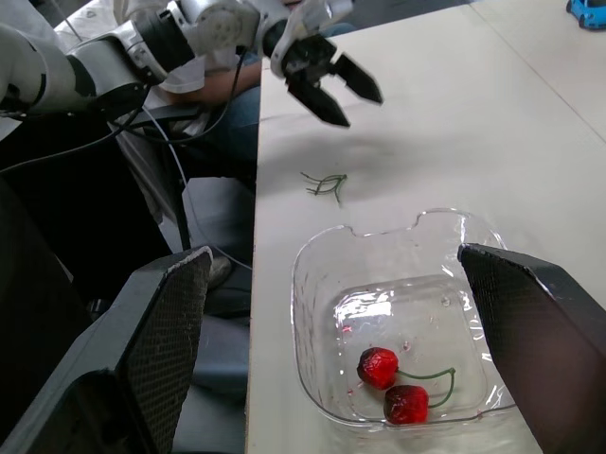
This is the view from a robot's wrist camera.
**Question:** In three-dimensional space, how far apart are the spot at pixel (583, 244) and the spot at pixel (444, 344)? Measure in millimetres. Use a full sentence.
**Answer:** In the real scene, the spot at pixel (583, 244) and the spot at pixel (444, 344) are separated by 156 mm, point to point.

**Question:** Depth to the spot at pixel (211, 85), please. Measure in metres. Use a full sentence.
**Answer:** Looking through the camera, the spot at pixel (211, 85) is about 0.893 m away.

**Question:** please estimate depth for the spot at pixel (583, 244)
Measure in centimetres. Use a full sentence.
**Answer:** From the viewpoint of this photo, the spot at pixel (583, 244) is 32.1 cm away.

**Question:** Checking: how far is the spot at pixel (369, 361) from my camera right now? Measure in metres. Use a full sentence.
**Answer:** The range from the camera to the spot at pixel (369, 361) is 0.288 m.

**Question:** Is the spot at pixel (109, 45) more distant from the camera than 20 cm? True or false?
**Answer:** True.

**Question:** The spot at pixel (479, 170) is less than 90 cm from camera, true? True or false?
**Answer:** True.

